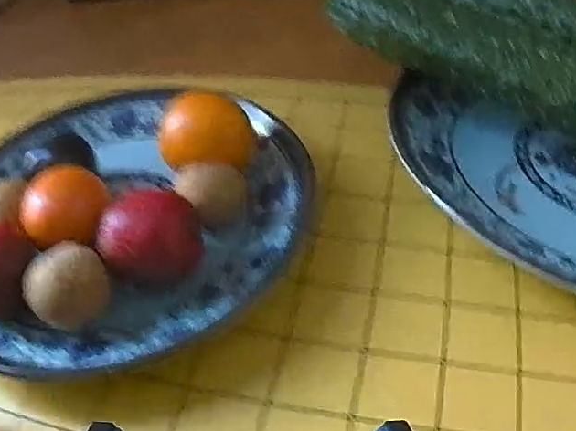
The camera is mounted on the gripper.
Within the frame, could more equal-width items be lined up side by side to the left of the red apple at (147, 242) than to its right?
no
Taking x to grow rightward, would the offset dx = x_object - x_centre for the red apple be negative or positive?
negative
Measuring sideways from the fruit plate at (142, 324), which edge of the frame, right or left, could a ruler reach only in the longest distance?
right
